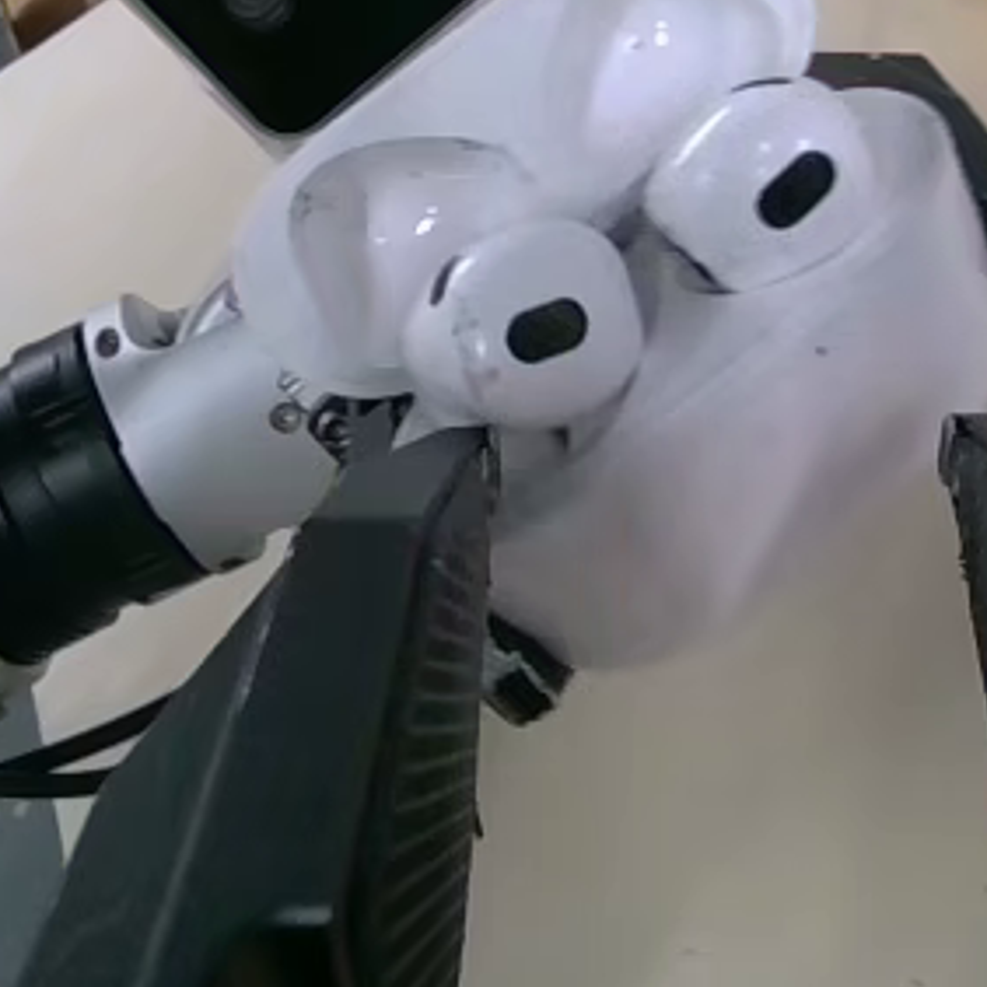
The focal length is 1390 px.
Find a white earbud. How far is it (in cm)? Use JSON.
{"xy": [764, 190], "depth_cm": 12.2}
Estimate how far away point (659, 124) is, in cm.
11.9
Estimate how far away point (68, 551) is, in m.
0.26
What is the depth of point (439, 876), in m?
0.07
